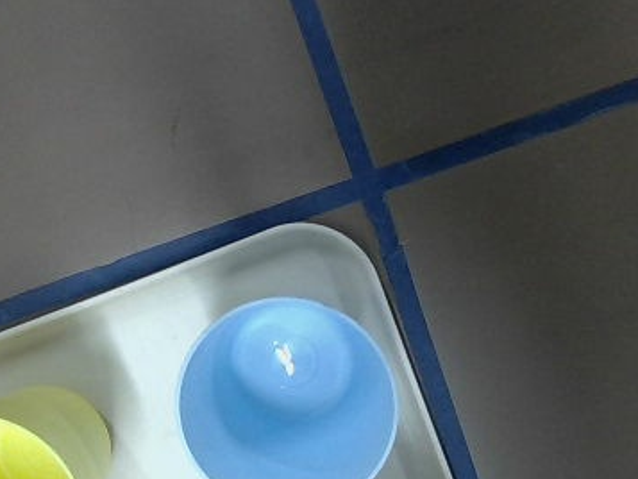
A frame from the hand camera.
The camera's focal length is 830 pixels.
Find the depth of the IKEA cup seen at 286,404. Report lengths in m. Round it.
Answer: ~0.35 m
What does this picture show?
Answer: It shows a view from above of a white tray holding a light blue cup and a partly visible yellow cup, on a grey surface with blue tape lines.
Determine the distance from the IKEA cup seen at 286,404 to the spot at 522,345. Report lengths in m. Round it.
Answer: ~0.11 m
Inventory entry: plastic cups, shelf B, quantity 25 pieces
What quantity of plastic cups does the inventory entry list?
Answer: The entry lists 25 pieces.
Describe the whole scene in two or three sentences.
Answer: A white tray with rounded corners sits on a grey surface marked with crossing strips of dark blue tape. A light blue cup stands open side up on the tray, and part of a yellow cup shows at the left edge. The upper and right parts of the surface are empty apart from the tape.
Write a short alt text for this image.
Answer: A blue cup and part of a yellow cup on a white tray beside blue tape lines.
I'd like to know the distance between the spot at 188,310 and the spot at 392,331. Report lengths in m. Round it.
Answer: ~0.09 m
